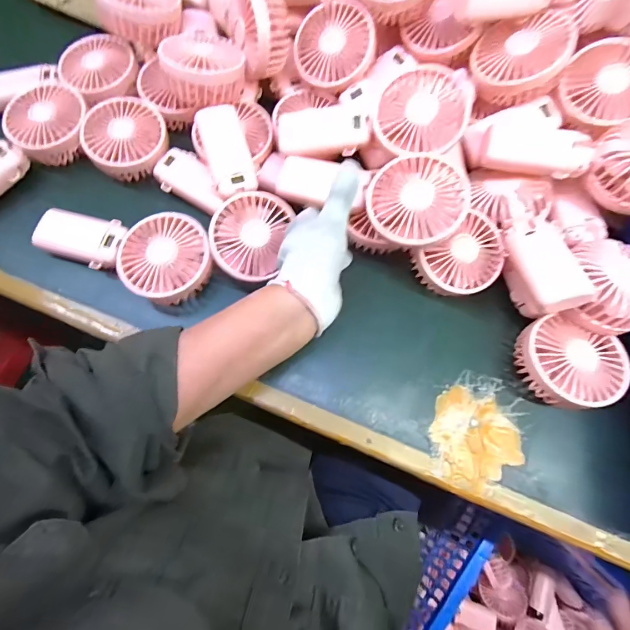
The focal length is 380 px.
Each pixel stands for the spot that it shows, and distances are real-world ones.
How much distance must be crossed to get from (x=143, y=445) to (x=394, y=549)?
0.322 m

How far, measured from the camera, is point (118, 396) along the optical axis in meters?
0.265

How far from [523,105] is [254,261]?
1.059 feet

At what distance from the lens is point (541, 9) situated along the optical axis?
35.0cm

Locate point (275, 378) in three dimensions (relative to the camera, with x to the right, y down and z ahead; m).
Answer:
(-0.040, 0.059, 0.373)

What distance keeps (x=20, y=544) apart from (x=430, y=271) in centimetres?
35.5

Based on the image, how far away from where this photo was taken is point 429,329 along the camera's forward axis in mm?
406

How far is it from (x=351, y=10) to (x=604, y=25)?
0.869ft

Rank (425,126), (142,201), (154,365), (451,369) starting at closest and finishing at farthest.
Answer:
(154,365) < (425,126) < (451,369) < (142,201)

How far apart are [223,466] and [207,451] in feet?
0.075

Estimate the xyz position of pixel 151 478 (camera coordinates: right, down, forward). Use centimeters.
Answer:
(-12.4, 12.0, 29.0)

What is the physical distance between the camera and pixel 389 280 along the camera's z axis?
1.377 feet

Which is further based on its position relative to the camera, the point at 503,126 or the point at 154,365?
the point at 503,126

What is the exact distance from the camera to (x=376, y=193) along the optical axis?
0.346 metres

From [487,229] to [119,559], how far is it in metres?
0.404

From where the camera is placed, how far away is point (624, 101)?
14.29 inches

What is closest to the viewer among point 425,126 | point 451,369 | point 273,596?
point 273,596

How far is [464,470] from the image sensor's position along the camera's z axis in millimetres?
371

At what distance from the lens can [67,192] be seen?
427mm

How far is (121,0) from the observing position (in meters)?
0.352

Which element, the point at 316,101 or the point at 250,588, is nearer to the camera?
the point at 250,588

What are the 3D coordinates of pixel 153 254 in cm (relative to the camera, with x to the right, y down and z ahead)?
(-15.7, -6.0, 35.2)
